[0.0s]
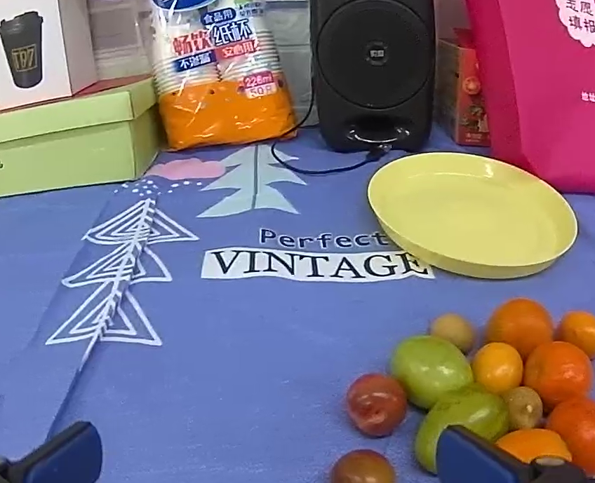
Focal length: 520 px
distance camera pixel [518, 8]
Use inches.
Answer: 17.7 inches
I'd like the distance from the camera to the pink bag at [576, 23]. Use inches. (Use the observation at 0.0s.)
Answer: 18.2 inches
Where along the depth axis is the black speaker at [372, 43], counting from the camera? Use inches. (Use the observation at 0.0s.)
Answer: 20.0 inches
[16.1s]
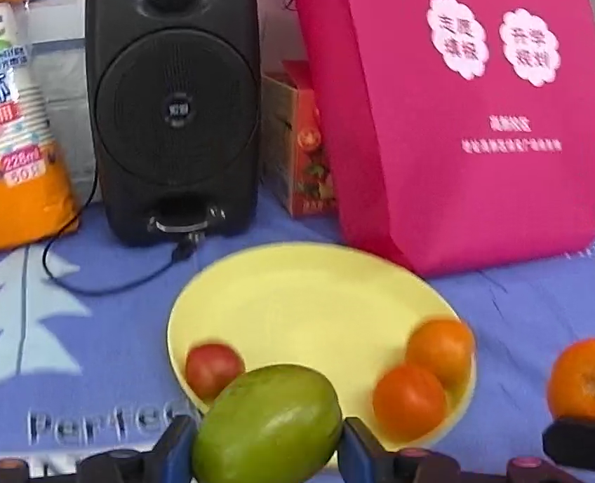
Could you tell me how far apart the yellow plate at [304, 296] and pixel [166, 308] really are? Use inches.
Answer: 3.8 inches
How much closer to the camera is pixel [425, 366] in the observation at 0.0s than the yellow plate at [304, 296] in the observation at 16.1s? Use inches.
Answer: 4.0 inches
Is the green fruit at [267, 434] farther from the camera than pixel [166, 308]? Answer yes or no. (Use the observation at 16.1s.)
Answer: no
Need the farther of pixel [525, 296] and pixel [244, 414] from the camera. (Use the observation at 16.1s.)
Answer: pixel [525, 296]
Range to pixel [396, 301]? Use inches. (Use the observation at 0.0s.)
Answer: 14.1 inches
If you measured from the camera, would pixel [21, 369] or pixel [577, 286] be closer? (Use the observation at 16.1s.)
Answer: pixel [21, 369]
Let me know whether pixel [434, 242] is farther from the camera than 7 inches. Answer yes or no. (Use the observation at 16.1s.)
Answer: yes
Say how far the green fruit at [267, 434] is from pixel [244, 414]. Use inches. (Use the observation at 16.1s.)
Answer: 0.3 inches
